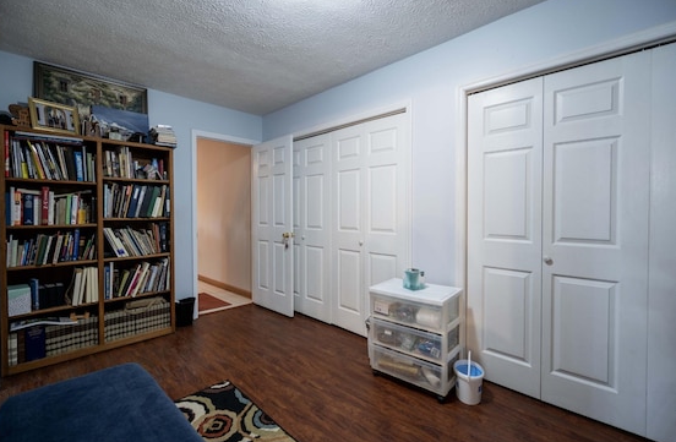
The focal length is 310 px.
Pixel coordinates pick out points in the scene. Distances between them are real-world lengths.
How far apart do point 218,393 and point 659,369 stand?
2481mm

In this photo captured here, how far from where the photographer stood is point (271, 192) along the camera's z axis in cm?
373

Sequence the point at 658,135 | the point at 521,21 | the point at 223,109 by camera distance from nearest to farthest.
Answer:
the point at 658,135
the point at 521,21
the point at 223,109

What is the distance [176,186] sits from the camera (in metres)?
3.28

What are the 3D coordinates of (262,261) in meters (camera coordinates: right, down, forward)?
(-0.96, 0.51, 3.86)

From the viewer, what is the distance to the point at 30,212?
7.30 ft

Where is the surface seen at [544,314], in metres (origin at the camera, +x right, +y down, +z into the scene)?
(1.29, 0.59, 2.03)

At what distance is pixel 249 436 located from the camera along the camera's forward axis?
5.35 feet

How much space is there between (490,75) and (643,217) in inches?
48.0

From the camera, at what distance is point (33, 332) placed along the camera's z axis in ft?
7.20

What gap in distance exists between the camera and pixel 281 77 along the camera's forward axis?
2924 millimetres

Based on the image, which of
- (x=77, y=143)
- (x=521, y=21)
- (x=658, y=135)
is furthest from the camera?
(x=77, y=143)

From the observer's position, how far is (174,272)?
119 inches

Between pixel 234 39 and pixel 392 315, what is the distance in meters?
2.33

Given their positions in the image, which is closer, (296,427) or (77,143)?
(296,427)

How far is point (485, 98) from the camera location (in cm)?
224

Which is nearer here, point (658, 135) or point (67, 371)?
point (658, 135)

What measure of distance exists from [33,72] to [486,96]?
11.7 ft

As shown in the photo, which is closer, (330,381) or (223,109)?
(330,381)

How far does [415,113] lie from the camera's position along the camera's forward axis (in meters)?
2.55

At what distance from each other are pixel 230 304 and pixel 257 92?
8.54ft

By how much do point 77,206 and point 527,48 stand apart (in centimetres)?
351

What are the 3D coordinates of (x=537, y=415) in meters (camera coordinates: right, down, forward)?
(1.16, 1.15, 1.90)
